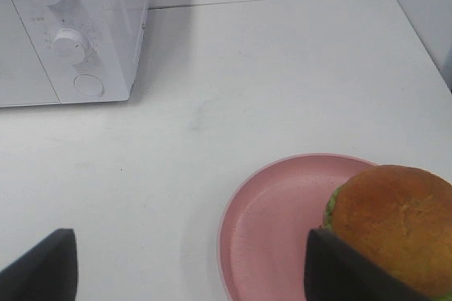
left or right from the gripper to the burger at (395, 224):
right
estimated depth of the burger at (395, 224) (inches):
11.4
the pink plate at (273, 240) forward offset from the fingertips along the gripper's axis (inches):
9.1
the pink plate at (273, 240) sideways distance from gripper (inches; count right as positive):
+3.3
